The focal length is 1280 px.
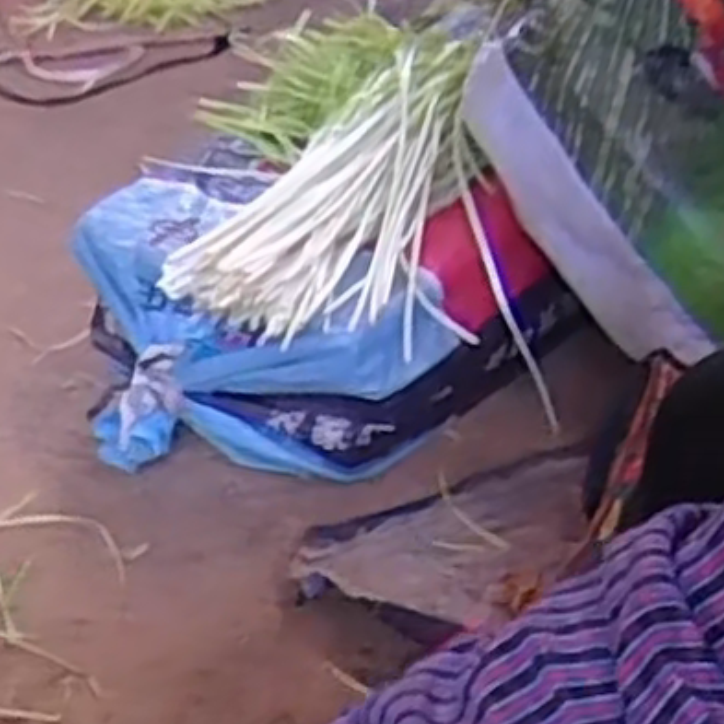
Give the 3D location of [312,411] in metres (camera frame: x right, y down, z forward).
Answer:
(-0.044, 0.044, 1.141)

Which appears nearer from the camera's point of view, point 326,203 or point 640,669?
point 640,669

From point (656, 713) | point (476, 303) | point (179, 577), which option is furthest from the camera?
point (476, 303)

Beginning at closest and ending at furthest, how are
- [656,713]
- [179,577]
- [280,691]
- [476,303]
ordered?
[656,713], [280,691], [179,577], [476,303]

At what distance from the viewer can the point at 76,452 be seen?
1215 millimetres

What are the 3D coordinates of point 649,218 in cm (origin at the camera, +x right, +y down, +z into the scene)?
(24.8, -12.3, 110.8)

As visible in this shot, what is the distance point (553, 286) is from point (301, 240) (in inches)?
11.70

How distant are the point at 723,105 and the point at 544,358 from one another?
0.294 meters

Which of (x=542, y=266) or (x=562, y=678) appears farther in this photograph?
(x=542, y=266)

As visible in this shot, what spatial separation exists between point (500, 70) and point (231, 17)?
125.2 cm

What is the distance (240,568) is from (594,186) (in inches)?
18.00

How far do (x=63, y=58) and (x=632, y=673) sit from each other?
197.3cm

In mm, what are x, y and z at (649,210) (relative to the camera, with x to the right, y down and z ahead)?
(249, -131, 1116)

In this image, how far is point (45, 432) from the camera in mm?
1244

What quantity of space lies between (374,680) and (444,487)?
23.5 cm

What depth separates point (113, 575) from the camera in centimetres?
107.8

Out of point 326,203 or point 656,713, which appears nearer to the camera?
point 656,713

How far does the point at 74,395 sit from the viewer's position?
1.301 m

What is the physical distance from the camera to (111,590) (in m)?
1.062

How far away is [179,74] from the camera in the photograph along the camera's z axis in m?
2.128

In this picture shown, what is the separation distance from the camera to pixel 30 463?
120.4 cm

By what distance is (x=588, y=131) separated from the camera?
113.0 cm

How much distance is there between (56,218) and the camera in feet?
5.478
